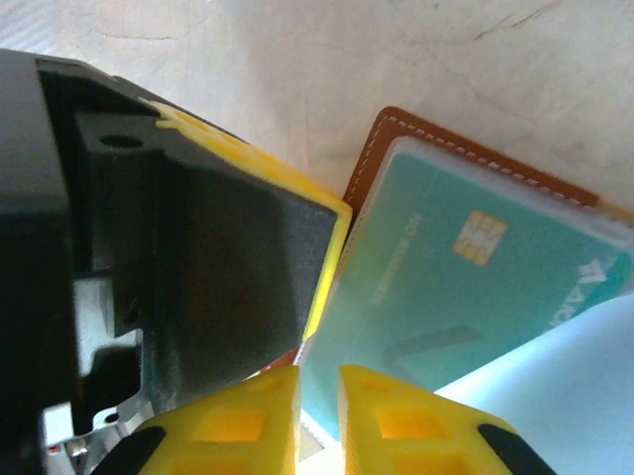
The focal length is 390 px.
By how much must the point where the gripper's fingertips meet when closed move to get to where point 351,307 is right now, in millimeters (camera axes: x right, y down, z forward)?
(9, -16, 17)

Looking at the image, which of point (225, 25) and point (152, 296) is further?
point (225, 25)

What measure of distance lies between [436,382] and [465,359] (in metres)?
0.010

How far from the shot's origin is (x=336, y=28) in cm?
12.0

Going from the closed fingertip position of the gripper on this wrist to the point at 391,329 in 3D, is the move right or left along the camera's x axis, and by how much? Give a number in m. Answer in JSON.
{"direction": "right", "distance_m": 0.019}

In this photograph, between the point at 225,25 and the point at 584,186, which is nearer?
the point at 584,186

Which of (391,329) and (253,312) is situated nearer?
(253,312)

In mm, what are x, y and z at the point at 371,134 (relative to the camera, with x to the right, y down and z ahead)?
(17, -30, 113)

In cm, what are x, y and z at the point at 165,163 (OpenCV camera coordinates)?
(-2.4, -1.2, 6.4)

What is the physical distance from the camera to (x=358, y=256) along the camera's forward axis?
0.351 ft

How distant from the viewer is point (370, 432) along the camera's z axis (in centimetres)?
6.2

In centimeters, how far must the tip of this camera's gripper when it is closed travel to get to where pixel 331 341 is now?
2.4

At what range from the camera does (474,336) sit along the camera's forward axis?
8.9cm

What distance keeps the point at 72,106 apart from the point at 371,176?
2.92 inches

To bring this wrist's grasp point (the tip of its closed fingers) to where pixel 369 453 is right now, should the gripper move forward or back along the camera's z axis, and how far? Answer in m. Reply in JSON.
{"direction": "back", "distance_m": 0.036}

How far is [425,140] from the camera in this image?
102mm

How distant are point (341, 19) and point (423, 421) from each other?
0.112 m

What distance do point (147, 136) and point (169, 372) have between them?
4.7 centimetres

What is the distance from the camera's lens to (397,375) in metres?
0.102

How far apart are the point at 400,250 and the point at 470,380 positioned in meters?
0.034

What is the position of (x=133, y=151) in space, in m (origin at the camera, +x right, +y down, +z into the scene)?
(-0.028, -0.014, 0.061)

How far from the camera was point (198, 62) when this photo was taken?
0.165 meters

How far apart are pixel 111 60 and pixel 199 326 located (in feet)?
0.666

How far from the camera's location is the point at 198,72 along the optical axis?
16.5cm

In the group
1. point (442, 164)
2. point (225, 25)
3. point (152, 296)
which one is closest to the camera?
point (152, 296)

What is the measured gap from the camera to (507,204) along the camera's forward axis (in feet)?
0.269

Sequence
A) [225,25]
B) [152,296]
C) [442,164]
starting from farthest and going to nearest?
1. [225,25]
2. [442,164]
3. [152,296]
